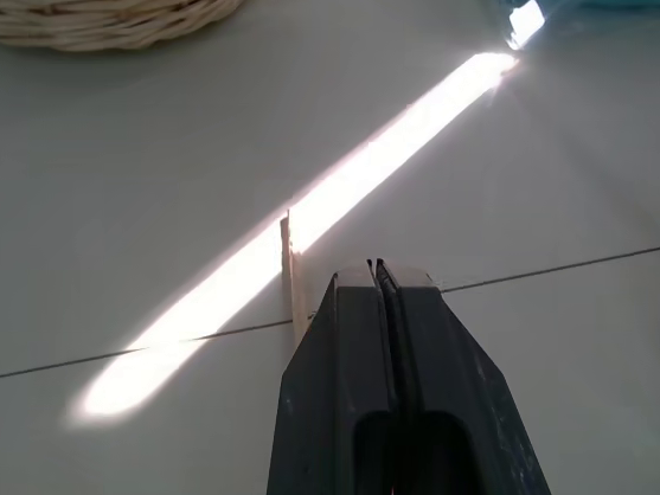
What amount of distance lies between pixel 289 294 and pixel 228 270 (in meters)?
0.029

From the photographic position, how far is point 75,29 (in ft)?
0.832

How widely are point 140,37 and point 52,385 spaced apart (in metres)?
0.194

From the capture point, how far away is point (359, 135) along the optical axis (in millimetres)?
260

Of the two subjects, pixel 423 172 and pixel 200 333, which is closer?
pixel 200 333

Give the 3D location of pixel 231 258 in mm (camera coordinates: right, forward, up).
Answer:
(-44, 211, -5)

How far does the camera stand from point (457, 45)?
30.9 centimetres

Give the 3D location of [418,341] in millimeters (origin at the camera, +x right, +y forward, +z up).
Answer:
(13, 68, -14)

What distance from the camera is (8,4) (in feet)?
0.803

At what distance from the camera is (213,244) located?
0.701 ft

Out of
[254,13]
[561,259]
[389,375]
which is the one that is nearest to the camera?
[389,375]

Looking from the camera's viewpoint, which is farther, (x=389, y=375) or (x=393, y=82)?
(x=393, y=82)

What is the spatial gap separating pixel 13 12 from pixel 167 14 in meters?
0.079

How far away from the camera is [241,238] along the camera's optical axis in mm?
217

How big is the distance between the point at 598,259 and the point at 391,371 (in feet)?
0.673

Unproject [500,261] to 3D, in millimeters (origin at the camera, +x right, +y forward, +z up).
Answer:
(81, 224, -6)

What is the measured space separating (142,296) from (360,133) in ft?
0.468

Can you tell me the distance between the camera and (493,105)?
0.282 metres

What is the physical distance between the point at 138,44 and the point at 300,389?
267 mm

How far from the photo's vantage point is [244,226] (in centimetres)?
22.0

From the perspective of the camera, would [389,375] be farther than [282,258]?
No

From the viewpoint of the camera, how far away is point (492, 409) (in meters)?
0.062

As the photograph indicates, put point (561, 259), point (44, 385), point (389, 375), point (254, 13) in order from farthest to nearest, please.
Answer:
point (254, 13), point (561, 259), point (44, 385), point (389, 375)
